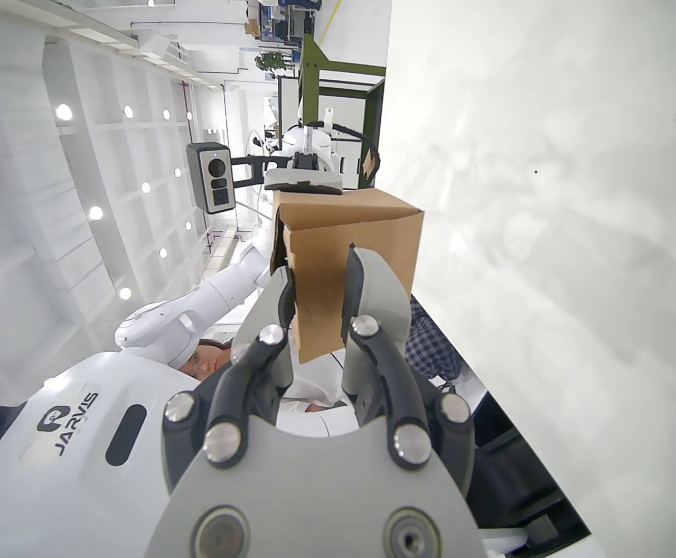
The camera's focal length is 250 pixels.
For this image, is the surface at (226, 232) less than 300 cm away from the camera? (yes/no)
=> no
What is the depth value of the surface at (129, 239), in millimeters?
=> It's about 4494 mm away.
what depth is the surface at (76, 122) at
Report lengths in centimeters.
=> It's 352.1 cm away.
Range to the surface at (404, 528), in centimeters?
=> Looks like 4.4 cm.
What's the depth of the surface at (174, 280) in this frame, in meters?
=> About 5.699 m from the camera.
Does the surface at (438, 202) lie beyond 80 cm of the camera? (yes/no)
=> no
